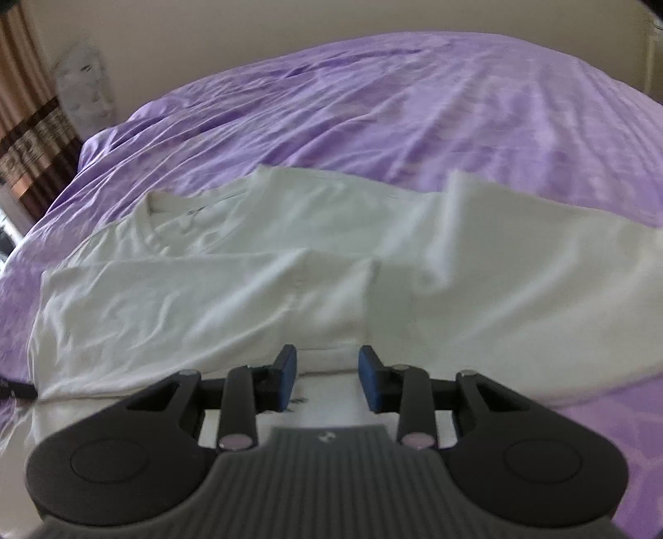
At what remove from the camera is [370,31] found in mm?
1222

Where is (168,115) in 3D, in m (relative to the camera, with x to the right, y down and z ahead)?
(-0.403, -0.414, 0.641)

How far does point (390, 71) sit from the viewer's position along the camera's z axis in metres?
0.523

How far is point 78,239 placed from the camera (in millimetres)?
395

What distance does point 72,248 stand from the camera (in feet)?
1.268

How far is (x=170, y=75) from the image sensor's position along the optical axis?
53.11 inches

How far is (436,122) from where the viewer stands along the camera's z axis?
34.2 centimetres

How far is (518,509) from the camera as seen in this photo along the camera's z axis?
34 millimetres

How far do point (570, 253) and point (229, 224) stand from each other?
32.2 centimetres

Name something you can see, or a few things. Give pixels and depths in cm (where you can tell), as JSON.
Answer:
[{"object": "striped curtain", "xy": [29, 137]}, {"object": "shirt", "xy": [232, 290], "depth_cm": 25.9}]

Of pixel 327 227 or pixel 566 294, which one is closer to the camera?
pixel 566 294

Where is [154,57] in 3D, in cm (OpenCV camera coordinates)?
(-98.7, -126.9, 124.3)

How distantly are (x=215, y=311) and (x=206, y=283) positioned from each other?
3.5cm

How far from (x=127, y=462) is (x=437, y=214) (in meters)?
0.271

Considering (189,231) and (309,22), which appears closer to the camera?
(189,231)

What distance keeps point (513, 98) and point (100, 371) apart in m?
0.630

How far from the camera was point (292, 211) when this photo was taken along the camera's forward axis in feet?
0.974

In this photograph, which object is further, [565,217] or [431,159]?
[431,159]
